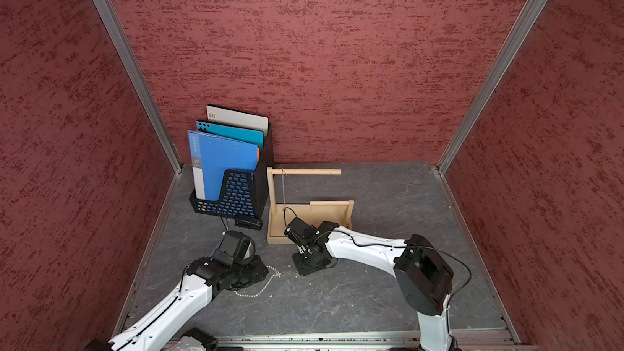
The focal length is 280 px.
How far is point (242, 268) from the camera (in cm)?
69.4
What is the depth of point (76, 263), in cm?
70.5
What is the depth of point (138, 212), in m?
0.96
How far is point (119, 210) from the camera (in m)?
0.86
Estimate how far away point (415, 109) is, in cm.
104.7
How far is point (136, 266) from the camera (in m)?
0.97
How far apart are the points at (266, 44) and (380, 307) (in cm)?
88.7
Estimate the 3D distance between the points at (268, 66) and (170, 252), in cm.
71.9
